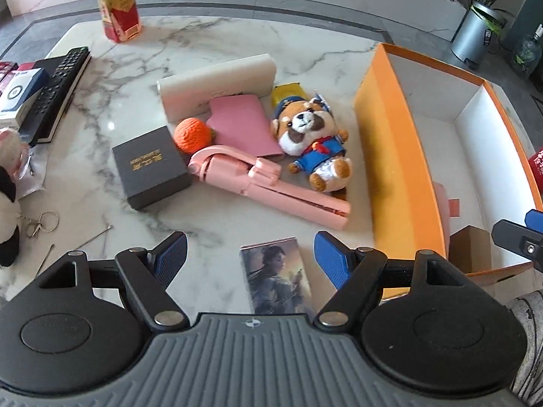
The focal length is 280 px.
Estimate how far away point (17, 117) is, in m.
0.292
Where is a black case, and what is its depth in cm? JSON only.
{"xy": [152, 168], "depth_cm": 27.4}
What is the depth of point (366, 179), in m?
0.323
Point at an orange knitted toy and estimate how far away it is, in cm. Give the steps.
Location: (191, 135)
Endpoints: (178, 124), (205, 147)
Apparent size = √((205 − 178)² + (147 − 124)²) = 35 px
Real size ≈ 3.8 cm
Depth = focal length × real size ÷ apparent size = 280 × 3.8 ÷ 35 = 30.4 cm
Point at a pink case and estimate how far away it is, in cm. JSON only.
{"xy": [239, 121], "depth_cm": 32.9}
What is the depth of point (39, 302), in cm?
5.4
